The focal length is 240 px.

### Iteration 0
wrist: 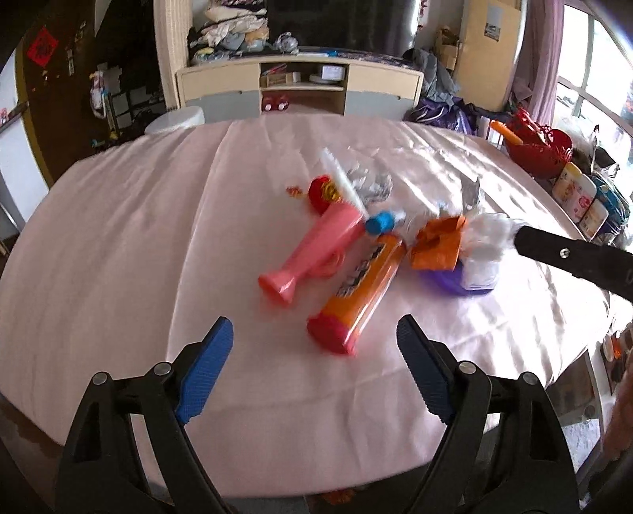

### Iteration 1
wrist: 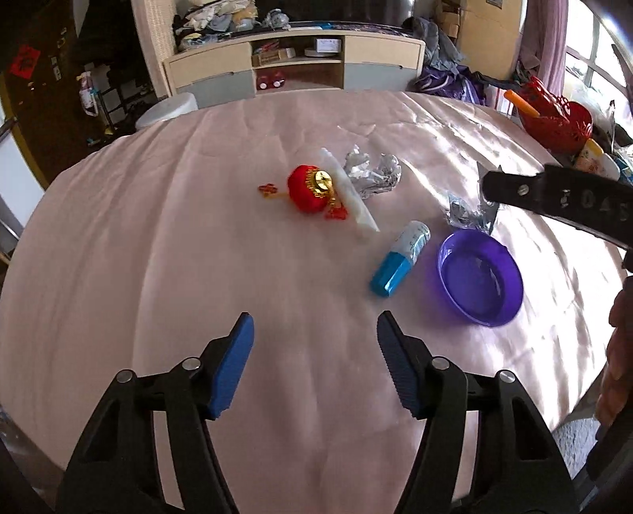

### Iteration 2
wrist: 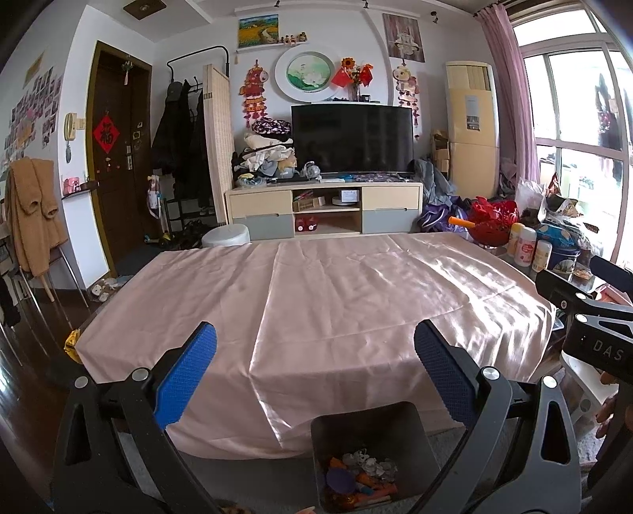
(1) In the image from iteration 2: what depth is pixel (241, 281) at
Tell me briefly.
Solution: Approximately 21.1 in.
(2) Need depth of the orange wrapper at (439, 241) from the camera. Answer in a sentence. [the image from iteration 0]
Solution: It's 5.9 in away.
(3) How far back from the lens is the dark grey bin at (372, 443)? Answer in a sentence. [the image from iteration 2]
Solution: It's roughly 17.3 in from the lens.
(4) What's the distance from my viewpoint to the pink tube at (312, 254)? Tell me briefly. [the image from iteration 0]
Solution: 6.5 in or so.
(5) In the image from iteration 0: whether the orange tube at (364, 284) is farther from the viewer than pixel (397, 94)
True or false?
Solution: false
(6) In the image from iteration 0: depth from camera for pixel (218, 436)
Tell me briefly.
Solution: Maybe 4.0 in.
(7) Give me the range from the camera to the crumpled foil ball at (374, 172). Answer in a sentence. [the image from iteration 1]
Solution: It's about 6.9 in away.
